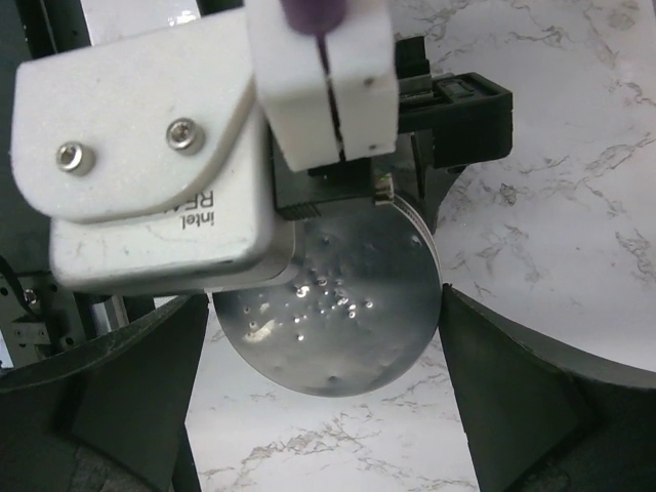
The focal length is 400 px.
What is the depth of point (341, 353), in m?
0.14
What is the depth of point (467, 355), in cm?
12.0
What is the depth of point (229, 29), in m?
0.06
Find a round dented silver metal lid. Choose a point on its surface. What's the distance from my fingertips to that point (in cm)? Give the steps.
Where the fingertips would meet: at (320, 303), depth ≈ 14.9 cm
Round dented silver metal lid: at (338, 332), depth ≈ 14.4 cm
Ahead = object depth - fingertip depth = 14.4 - 14.9 = -0.5 cm
Right of the fingertips ≈ 0.6 cm
Down from the fingertips ≈ 1.0 cm
Straight-line distance = sqrt(ahead^2 + right^2 + down^2) = sqrt((-0.5)^2 + 0.6^2 + 1.0^2) = 1.3 cm
